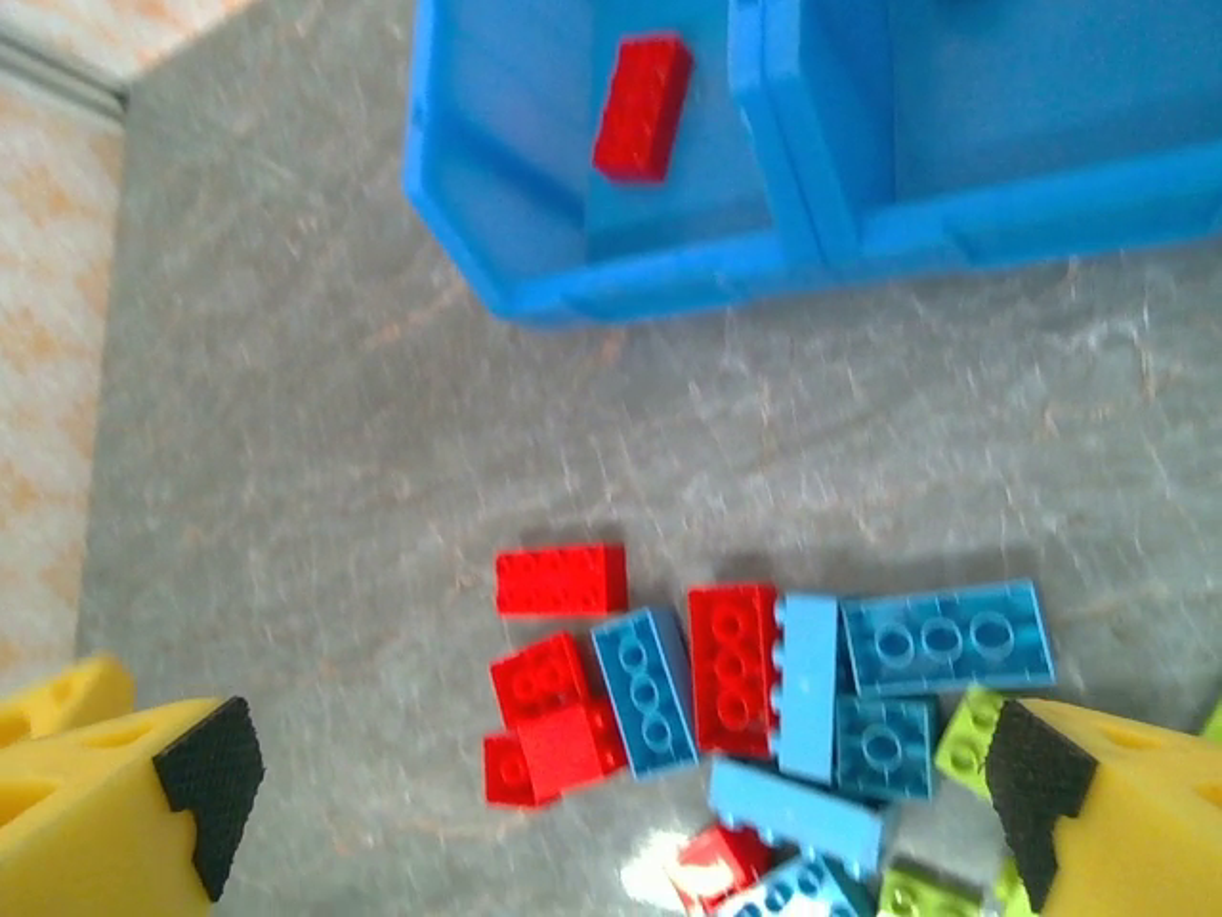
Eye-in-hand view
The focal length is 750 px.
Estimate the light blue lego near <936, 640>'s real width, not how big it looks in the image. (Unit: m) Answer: 0.033
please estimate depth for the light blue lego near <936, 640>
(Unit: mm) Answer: 258
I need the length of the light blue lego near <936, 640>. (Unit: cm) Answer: 6.4
